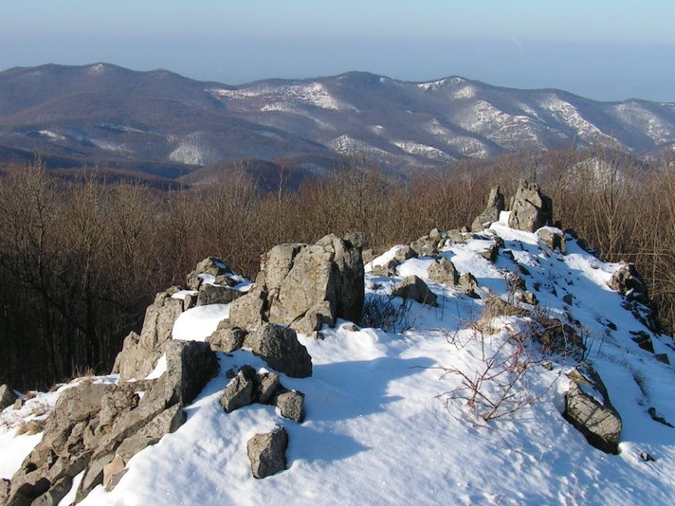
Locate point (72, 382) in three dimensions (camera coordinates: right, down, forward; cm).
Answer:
(-412, 201, 1036)

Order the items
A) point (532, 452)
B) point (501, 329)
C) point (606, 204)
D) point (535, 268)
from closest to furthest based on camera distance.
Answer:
1. point (532, 452)
2. point (501, 329)
3. point (535, 268)
4. point (606, 204)

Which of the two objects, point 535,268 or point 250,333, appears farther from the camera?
point 535,268

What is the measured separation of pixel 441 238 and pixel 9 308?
1698 cm

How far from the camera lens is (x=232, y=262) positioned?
2604cm

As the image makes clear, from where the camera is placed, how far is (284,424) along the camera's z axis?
6050 mm

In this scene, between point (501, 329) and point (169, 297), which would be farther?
point (169, 297)

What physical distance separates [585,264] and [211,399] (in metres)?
13.6

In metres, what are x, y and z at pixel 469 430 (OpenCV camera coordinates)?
(1.29, 1.74, 6.64)

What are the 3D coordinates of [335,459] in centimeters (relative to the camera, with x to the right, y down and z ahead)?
(-2, 178, 582)

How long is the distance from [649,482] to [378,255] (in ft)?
27.3

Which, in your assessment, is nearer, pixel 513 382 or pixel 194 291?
pixel 513 382

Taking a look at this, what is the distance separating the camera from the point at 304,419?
20.4 feet

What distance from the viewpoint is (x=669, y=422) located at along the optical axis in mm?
8453

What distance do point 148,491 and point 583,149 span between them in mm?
33526

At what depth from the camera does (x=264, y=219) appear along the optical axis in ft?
92.0

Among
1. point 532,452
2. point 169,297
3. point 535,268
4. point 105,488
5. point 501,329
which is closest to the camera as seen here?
point 105,488

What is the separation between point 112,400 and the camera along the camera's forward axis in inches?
268

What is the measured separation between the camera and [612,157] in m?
30.2

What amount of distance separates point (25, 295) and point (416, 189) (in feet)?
61.6

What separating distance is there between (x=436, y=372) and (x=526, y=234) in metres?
11.2

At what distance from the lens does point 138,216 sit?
1051 inches

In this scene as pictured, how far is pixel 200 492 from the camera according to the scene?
525 centimetres
